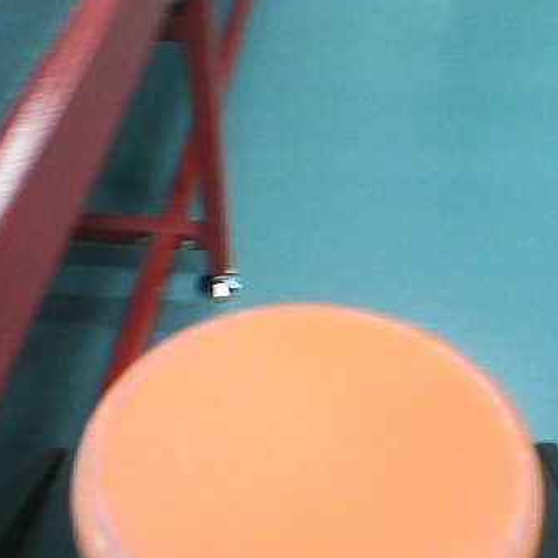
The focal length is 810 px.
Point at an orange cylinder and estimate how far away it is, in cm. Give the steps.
Pixel: (306, 469)
Endpoints: (71, 500), (544, 500)
Apparent size = 544 - 71 = 473 px
Physical size ≈ 5.0 cm
Depth = focal length × physical size / apparent size = 810 × 5.0 / 473 = 8.6 cm
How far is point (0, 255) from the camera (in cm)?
50.7
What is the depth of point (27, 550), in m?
0.10
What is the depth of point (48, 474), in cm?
11.3
